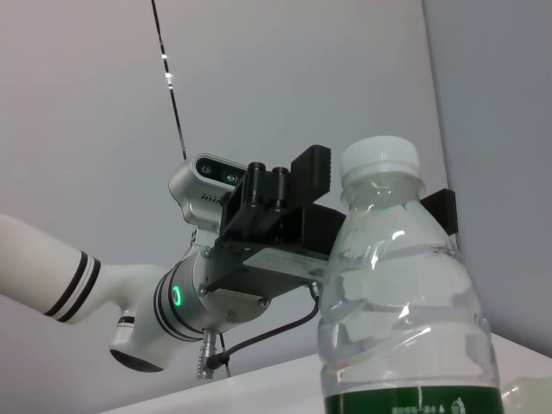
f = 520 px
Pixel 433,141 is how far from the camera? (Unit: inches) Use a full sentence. The distance between the lens and pixel 433,141 is 33.3 in.
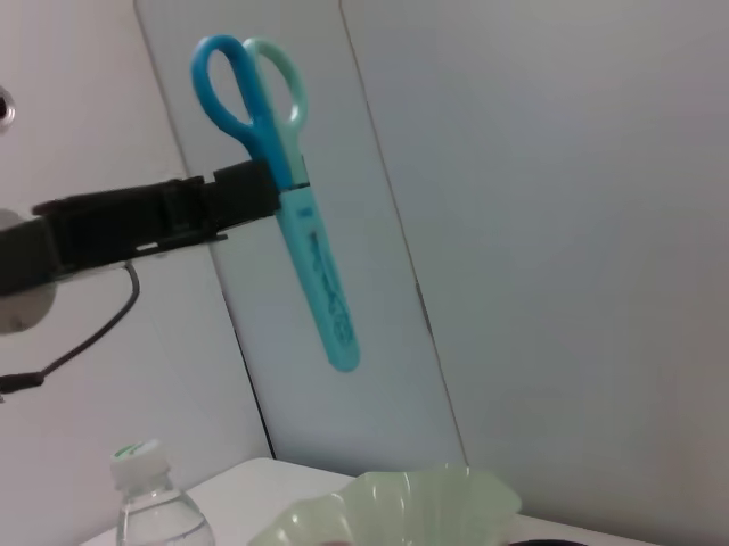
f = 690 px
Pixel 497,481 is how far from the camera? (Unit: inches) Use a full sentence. The distance between the lens and pixel 497,481 is 20.6 in.
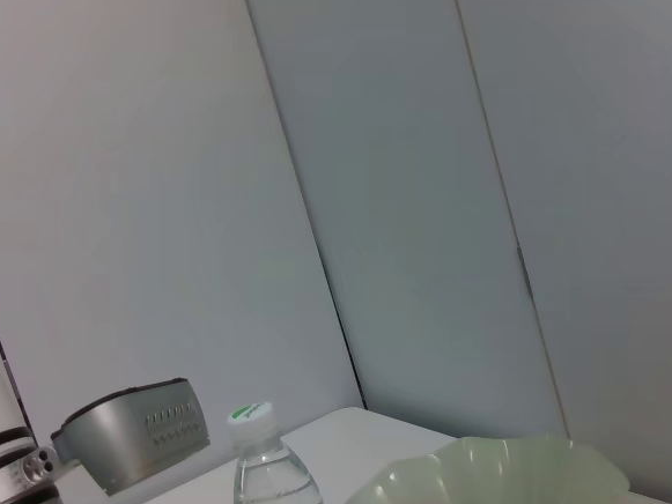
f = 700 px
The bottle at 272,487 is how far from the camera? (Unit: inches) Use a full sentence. The distance between the lens and the bottle at 272,487 is 17.8 in.
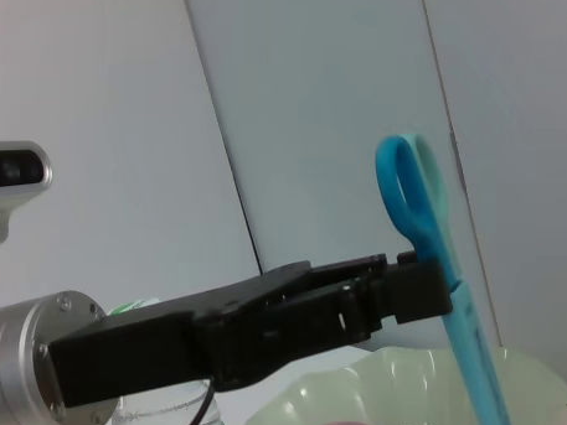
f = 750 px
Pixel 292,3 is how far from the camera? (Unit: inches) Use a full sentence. The distance between the lens and pixel 292,3 is 27.6 in.
